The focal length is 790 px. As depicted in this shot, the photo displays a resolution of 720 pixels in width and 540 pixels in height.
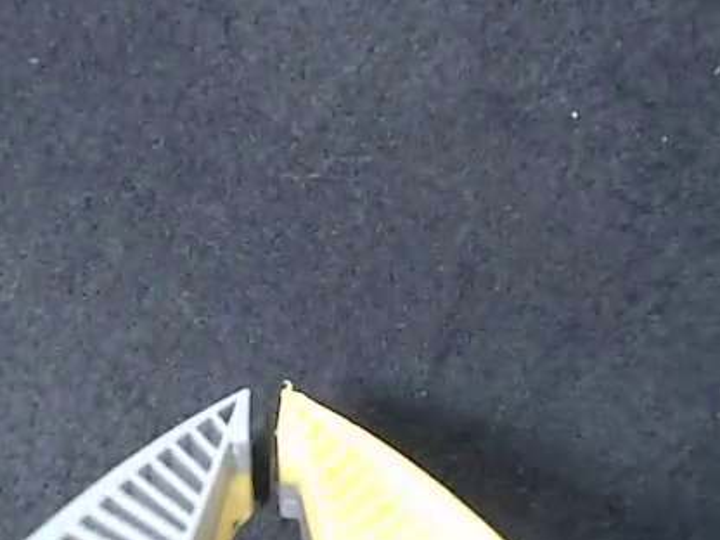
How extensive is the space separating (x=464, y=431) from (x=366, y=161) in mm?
53

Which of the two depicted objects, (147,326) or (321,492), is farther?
(147,326)

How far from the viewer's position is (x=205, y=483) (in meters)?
0.102

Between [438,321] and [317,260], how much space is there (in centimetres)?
2.5

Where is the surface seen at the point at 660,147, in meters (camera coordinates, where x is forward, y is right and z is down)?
(0.144, 0.053, -0.021)

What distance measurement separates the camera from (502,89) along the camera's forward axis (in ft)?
0.487

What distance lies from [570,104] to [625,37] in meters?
0.016

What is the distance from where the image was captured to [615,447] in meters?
0.137

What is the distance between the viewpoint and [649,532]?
13.5 centimetres

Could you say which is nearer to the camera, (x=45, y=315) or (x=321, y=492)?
(x=321, y=492)

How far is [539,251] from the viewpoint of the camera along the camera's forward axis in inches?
5.64

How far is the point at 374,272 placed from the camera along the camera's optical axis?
14.5 centimetres

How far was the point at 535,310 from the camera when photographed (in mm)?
142

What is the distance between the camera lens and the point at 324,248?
0.482 ft

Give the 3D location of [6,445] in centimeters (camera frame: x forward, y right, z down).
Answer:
(14.6, -6.8, 3.4)

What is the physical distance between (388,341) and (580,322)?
0.033 meters

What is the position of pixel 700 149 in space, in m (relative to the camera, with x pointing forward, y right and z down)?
(0.144, 0.059, -0.021)

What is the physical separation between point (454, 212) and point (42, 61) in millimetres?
89

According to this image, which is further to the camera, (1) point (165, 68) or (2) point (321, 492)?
(1) point (165, 68)

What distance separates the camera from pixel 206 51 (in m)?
0.155

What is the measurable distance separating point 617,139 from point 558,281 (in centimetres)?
2.8
